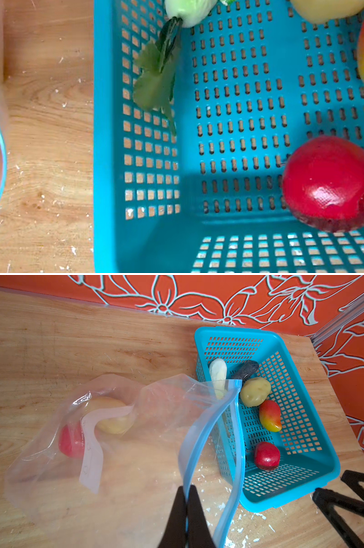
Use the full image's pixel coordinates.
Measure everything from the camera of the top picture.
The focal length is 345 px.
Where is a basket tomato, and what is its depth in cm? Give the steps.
Location: (331, 183)
Opposite edges: (314, 227), (352, 143)
Size in the image = √((352 − 314)² + (227 − 143)²) = 92 px
Actual size ≈ 5.8 cm
Depth = focal length × actual size ÷ size in the image = 345 × 5.8 ÷ 92 = 21.8 cm
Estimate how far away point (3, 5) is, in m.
0.404
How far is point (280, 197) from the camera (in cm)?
27.8
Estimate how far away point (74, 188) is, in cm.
33.0
